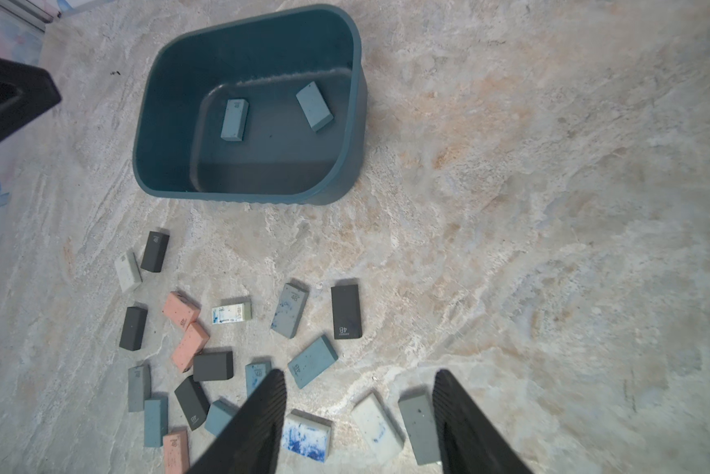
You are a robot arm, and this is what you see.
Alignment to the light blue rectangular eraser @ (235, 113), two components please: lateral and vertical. 5.8 inches left / 2.2 inches up.
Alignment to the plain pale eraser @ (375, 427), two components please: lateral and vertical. 0.4 inches right / 6.2 inches down.
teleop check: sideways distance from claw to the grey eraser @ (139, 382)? 10.0 inches left.
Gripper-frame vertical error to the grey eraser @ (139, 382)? 7.9 inches down.
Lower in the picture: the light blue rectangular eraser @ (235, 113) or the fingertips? The fingertips.
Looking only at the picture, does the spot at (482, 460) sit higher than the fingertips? No.
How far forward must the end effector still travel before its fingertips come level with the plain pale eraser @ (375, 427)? 3.0 inches.
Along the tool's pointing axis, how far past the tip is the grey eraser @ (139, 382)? 5.6 inches.
